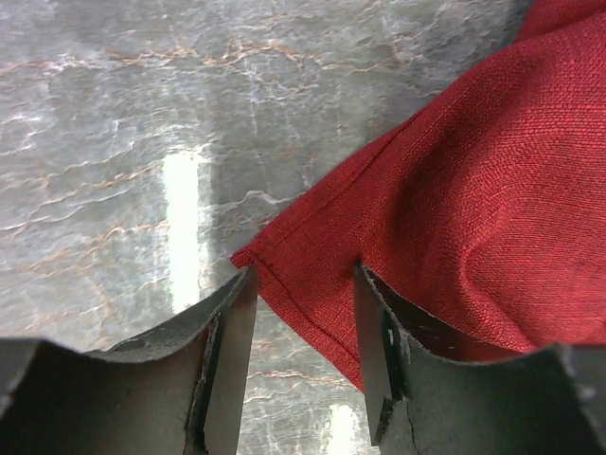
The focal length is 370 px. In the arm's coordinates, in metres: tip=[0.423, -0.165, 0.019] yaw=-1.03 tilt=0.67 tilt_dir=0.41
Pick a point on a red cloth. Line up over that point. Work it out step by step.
Red cloth: pixel (474, 206)
Going straight down, the gripper lands at: (303, 273)
Gap right in the picture: about 0.059 m
Gap up in the picture: about 0.030 m
Picture right, in the arm's axes = (cos(yaw), sin(yaw)) = (cos(-1.03), sin(-1.03)) = (0.515, -0.857)
Picture up, in the arm's axes = (-sin(yaw), cos(yaw)) = (0.857, 0.515)
Move = gap right * picture right + gap up * picture up = 0.059 * (0.515, -0.857) + 0.030 * (0.857, 0.515) = (0.056, -0.035) m
Target = tip + move = (0.423, -0.165) + (0.056, -0.035) = (0.479, -0.200) m
Distance to move = sqrt(0.056^2 + (-0.035)^2) = 0.066 m
Already lined up (within 0.02 m)? 0.066 >= 0.02, so no
